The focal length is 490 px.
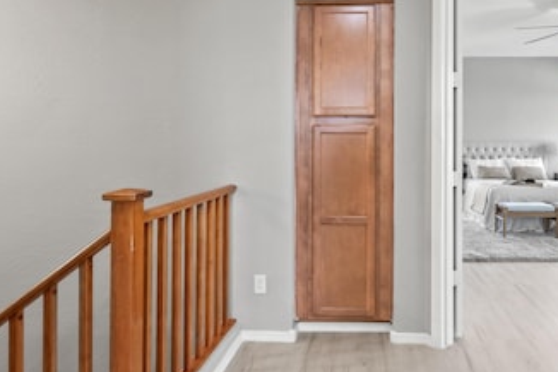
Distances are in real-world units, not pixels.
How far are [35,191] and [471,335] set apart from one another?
2777 mm

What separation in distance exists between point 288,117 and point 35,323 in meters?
2.00

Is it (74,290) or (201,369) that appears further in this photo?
(74,290)

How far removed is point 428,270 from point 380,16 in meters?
1.54

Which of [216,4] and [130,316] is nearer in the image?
[130,316]

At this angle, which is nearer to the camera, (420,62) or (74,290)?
(420,62)

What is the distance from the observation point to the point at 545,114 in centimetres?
770

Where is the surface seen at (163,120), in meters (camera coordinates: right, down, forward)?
(-0.66, -0.40, 3.06)

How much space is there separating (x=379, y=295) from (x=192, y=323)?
1072 millimetres

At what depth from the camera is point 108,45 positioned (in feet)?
10.2

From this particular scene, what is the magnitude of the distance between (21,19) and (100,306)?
5.88 ft

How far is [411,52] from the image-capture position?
2.72 m

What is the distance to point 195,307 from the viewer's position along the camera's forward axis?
253 cm

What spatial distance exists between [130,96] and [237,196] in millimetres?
881

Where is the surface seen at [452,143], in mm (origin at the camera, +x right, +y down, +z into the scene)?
(1011, -247, 2672)

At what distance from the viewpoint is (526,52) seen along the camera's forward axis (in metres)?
7.31

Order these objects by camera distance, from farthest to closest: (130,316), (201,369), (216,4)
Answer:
1. (216,4)
2. (201,369)
3. (130,316)

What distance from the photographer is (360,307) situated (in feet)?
9.83

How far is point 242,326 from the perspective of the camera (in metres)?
3.04

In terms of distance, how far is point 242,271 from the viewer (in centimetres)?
302

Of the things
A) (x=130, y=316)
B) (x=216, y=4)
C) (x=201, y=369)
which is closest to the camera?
(x=130, y=316)

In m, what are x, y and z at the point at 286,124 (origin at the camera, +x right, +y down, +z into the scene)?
(0.06, -0.37, 2.88)

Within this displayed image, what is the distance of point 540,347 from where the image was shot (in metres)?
2.63
